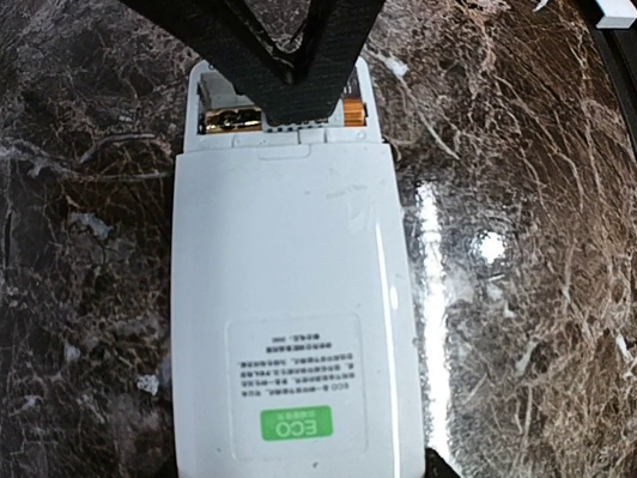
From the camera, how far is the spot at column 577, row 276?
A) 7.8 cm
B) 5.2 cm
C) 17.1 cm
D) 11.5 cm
D)

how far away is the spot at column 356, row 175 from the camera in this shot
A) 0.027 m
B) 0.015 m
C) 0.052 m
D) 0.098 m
D)

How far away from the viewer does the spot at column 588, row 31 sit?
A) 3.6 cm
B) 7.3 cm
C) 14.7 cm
C)

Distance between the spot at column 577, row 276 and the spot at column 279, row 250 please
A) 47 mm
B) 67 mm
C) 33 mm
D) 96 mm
D)

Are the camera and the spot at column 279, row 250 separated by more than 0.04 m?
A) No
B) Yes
B)

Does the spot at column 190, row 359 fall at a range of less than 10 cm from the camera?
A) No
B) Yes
B)

